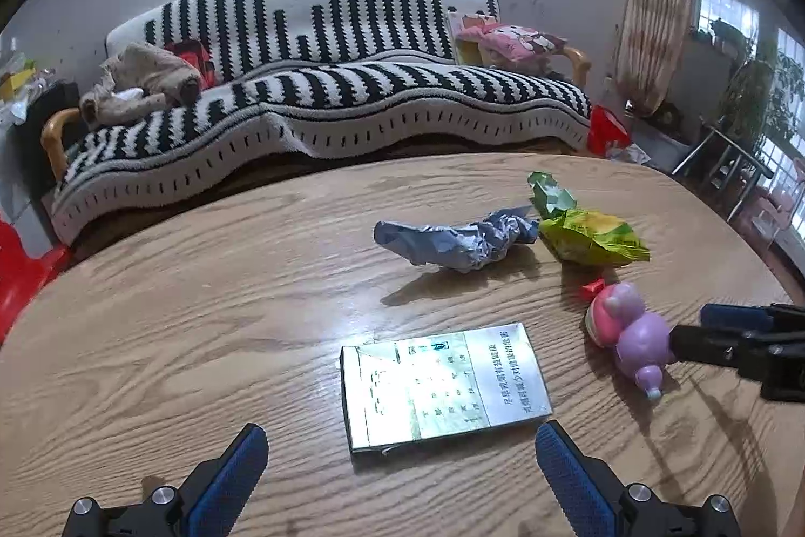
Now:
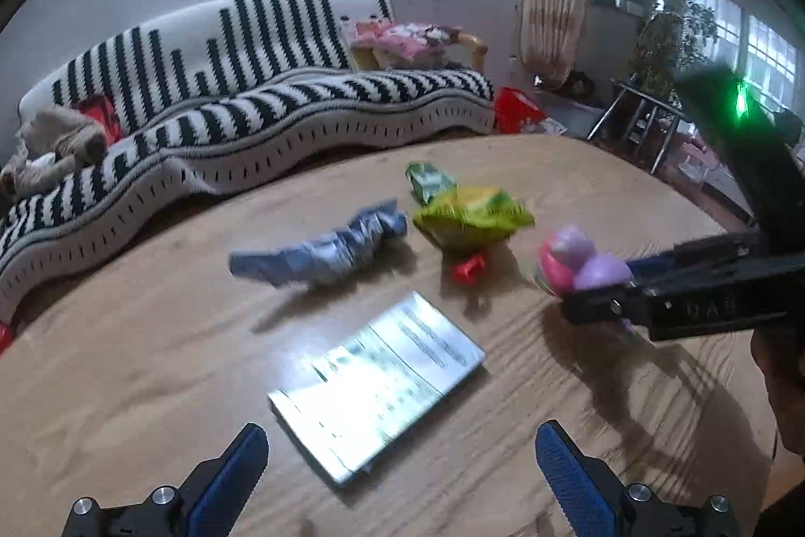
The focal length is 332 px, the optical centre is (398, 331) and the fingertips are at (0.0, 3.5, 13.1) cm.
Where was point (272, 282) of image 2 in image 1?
[412, 257]
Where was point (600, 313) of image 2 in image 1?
[712, 356]
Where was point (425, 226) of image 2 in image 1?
[551, 236]
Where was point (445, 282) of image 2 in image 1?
[564, 293]
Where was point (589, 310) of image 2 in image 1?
[704, 350]
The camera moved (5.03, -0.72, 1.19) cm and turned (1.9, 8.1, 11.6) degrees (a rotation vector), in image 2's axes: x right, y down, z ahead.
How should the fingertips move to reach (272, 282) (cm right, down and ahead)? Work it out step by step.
In image 1: (412, 257)
Lens distortion: too large to triangulate
Depth by eye ≈ 19.5 cm
Right of the camera ≈ -7.8 cm
Down from the camera ≈ -3.1 cm
Offset = (right, down, depth) − fingertips = (-7.8, -3.1, 19.5) − (0.0, 3.5, 13.1) = (-7.8, -6.6, 6.4) cm
Would the fingertips close on that exact spot? no
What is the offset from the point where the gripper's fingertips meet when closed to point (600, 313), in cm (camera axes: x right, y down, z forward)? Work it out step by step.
In image 1: (712, 356)
Lens distortion: too large to triangulate
Depth by eye ≈ 14.5 cm
Right of the camera ≈ 10.2 cm
Down from the camera ≈ -0.9 cm
Offset = (right, down, depth) − fingertips = (10.2, -0.9, 14.5) − (0.0, 3.5, 13.1) = (10.2, -4.4, 1.4) cm
Would the fingertips close on that exact spot? no
